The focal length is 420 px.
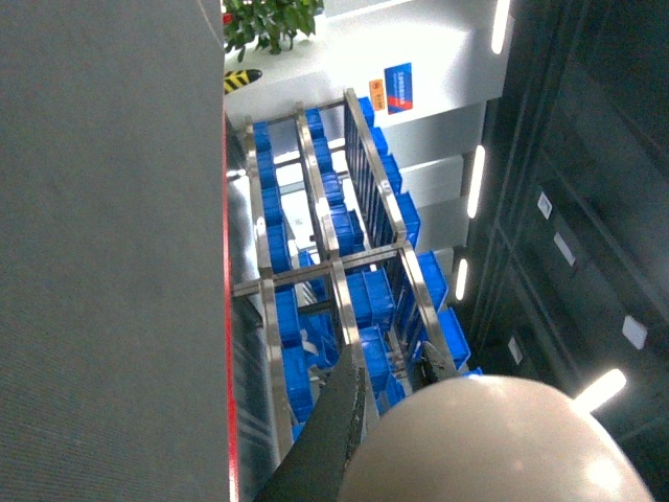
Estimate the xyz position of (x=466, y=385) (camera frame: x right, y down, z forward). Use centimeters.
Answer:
(2.5, 2.6, 8.7)

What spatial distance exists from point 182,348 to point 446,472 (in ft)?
1.533

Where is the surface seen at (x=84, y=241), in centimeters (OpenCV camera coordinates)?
(-22.4, -1.7, 35.7)

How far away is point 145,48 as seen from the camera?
62.2cm

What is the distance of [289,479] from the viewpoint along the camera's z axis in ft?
0.229

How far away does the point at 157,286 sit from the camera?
46.4cm

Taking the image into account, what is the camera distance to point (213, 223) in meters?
0.731

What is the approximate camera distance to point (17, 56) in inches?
13.14

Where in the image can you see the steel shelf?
(326, 270)

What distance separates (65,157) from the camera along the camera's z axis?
14.20 inches

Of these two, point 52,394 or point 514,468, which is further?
point 52,394

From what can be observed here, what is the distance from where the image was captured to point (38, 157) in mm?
326

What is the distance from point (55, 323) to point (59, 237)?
7.1 cm

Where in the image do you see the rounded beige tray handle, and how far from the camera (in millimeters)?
(491, 445), 73 millimeters

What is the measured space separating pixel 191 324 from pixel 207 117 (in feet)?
1.669

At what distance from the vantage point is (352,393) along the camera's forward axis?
3.61 inches

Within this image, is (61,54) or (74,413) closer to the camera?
(74,413)

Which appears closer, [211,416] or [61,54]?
[61,54]

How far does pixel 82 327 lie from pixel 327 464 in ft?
1.058
